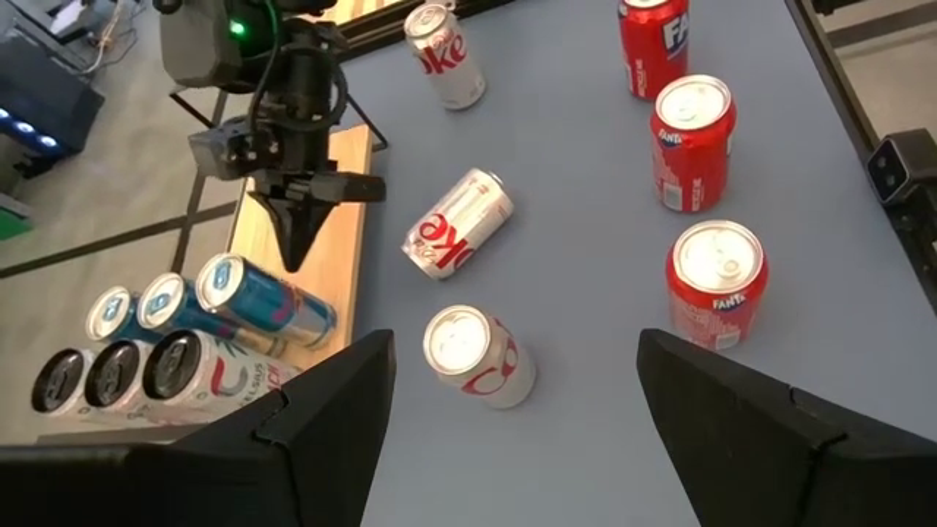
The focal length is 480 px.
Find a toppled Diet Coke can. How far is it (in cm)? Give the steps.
Location: (457, 221)
Edge pixels: (417, 266), (502, 181)
Size in pixels = √((502 - 417)² + (266 - 181)²) = 120 px
True size ≈ 12.3 cm
Distance = focal length × true size / size in pixels = 480 × 12.3 / 120 = 49.2 cm
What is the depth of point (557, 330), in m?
0.45
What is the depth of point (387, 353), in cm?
9.6
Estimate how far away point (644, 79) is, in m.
0.50
